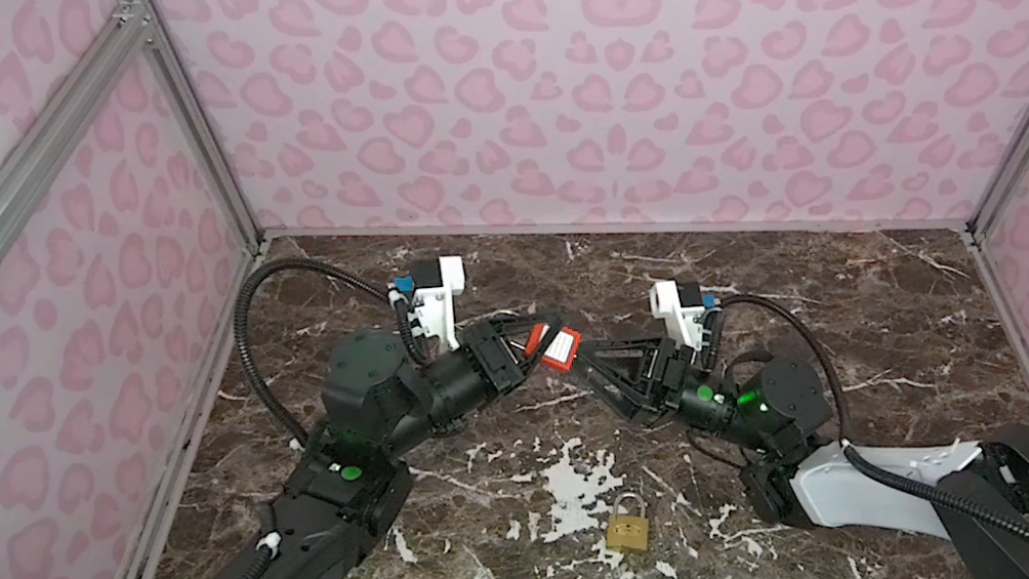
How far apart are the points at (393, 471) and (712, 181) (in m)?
0.758
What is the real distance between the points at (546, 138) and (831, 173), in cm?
44.6
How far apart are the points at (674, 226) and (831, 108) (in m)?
0.299
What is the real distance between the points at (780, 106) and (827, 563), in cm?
61.6
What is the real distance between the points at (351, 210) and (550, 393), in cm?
47.3
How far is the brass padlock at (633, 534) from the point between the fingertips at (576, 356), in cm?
27.4
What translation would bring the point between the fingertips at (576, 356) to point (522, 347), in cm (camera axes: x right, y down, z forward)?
-5.0, -1.0, -3.5
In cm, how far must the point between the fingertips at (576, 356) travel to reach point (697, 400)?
12.3
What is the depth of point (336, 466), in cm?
60.7
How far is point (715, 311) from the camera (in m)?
0.779
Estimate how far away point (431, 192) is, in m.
1.206
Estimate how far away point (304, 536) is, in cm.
53.8
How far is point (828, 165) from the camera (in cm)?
118.3
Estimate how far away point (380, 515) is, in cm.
59.0
